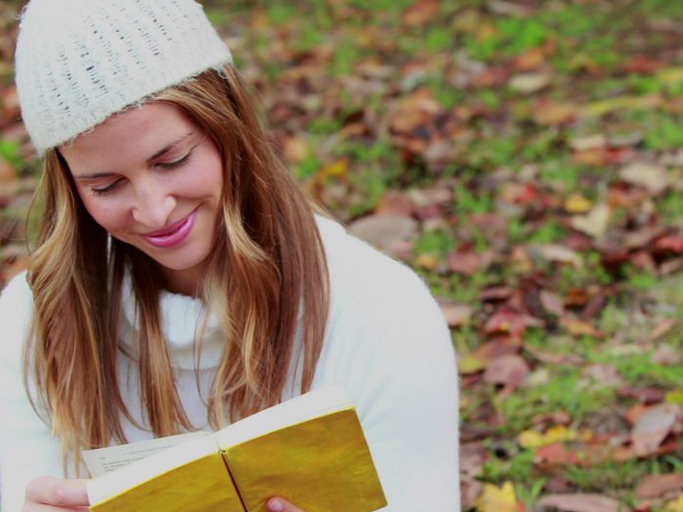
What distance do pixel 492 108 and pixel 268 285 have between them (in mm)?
2757

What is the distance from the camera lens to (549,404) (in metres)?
2.80

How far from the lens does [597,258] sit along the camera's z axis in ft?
11.0

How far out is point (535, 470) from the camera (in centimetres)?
261

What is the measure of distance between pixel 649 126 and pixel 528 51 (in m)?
0.89

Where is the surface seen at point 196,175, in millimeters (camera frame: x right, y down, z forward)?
(-213, -118, 1674)

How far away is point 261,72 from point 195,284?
307 cm

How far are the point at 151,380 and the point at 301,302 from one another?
297mm

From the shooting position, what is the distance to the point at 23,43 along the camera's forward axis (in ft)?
5.49

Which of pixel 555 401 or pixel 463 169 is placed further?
pixel 463 169

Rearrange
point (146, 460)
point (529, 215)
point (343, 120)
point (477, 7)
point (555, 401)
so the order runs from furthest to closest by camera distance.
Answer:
point (477, 7), point (343, 120), point (529, 215), point (555, 401), point (146, 460)

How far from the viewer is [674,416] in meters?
2.66

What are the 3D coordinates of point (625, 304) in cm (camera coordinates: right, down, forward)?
(79, 14, 316)

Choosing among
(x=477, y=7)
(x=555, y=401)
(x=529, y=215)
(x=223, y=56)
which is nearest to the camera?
(x=223, y=56)

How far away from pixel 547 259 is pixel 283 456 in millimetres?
2049

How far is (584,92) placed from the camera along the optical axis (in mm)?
4470

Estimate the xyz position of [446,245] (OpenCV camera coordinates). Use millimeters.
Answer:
(328, -33, 3541)

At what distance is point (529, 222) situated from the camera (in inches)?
142

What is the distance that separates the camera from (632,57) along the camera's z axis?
15.5ft

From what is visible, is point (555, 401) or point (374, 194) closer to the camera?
point (555, 401)

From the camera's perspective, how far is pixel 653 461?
257cm

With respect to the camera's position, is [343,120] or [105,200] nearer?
[105,200]

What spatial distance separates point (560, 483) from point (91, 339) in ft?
3.91
